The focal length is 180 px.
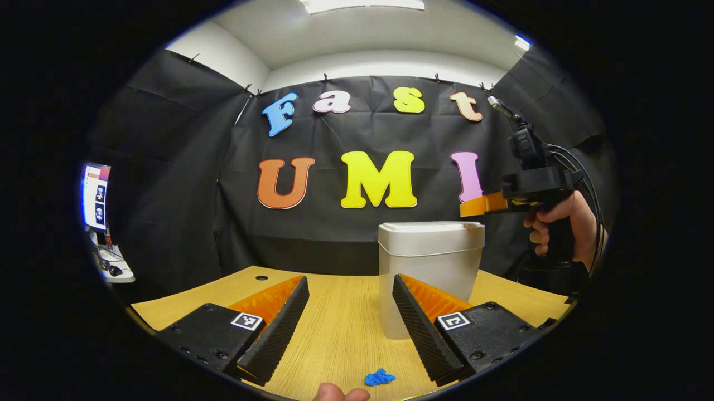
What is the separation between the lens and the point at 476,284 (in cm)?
46.6

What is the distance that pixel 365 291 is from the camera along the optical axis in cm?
53.7

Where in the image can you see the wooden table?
[334,334]

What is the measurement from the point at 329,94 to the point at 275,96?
39.8cm

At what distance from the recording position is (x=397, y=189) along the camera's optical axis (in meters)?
0.775

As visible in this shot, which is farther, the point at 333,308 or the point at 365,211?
the point at 365,211

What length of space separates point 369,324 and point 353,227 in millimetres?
464

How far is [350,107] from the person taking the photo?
86.9 cm

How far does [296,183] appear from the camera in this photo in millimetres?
795

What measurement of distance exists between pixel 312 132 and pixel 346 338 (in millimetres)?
972

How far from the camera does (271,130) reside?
869 mm

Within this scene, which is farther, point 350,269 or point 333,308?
point 350,269

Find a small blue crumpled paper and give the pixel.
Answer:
(380, 377)

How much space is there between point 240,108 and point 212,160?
0.509 m

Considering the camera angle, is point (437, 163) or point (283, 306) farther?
point (437, 163)

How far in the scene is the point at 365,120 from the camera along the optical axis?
0.845 metres

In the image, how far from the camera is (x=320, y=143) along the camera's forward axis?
0.836 m

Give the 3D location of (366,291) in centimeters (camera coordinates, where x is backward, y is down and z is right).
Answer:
(-53.3, 33.3, 3.8)

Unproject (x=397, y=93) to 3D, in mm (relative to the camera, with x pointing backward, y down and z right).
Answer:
(-862, -766, 257)

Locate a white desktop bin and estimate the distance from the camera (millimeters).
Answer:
(429,267), 241 millimeters

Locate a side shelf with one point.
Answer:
(117, 270)
